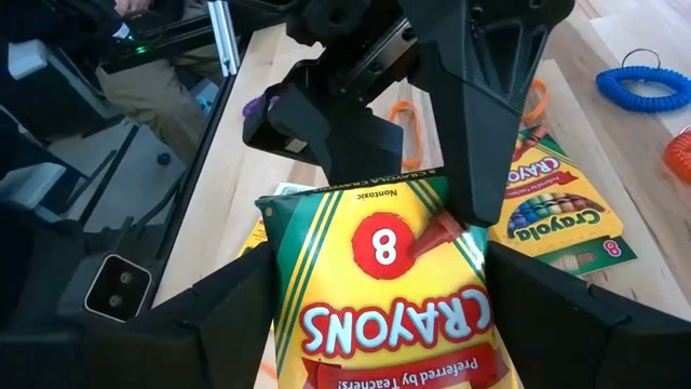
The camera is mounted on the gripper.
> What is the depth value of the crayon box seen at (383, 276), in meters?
Roughly 0.091 meters from the viewpoint.
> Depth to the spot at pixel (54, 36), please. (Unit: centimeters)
Close to 106.2 centimeters.
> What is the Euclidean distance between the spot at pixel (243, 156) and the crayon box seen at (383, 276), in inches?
Looks like 12.0 inches.
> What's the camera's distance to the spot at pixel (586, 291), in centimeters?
Depth: 7.2 centimeters.
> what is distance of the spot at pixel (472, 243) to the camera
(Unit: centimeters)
Estimated at 9.3 centimeters.
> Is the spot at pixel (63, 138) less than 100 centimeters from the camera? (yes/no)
No
